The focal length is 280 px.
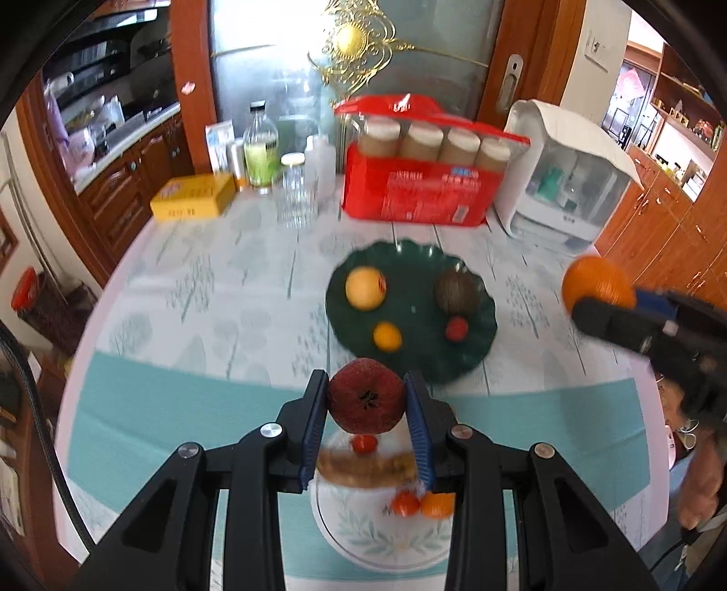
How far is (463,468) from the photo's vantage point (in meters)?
0.067

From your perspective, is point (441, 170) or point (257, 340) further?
point (441, 170)

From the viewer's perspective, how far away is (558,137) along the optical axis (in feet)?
1.017

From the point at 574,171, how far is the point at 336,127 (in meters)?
0.518

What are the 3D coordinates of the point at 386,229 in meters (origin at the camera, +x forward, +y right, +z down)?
(0.498, 0.046, -0.144)

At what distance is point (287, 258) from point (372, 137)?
0.762 ft

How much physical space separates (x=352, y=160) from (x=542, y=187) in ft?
1.381

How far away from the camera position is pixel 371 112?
33.2 cm

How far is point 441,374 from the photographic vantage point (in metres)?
0.324

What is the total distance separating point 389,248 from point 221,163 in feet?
1.479

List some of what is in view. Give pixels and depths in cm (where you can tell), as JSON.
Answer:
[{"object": "white plate", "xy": [363, 541], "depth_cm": 22.0}, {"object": "brown-green fruit", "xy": [456, 291], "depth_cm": 35.4}, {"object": "bottle", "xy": [260, 148], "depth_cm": 45.7}, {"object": "glass jar", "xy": [296, 191]}, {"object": "yellow box", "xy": [193, 195], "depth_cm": 45.9}, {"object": "dark red apple", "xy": [365, 397], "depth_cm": 10.5}]

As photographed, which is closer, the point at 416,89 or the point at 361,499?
the point at 361,499

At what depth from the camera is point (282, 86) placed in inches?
17.46

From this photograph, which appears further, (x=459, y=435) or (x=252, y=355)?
(x=252, y=355)

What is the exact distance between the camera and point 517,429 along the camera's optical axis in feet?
0.989

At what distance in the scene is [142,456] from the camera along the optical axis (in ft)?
0.767

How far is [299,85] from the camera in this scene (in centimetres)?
44.6

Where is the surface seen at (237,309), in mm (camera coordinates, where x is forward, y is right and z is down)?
(373, -177, 2)
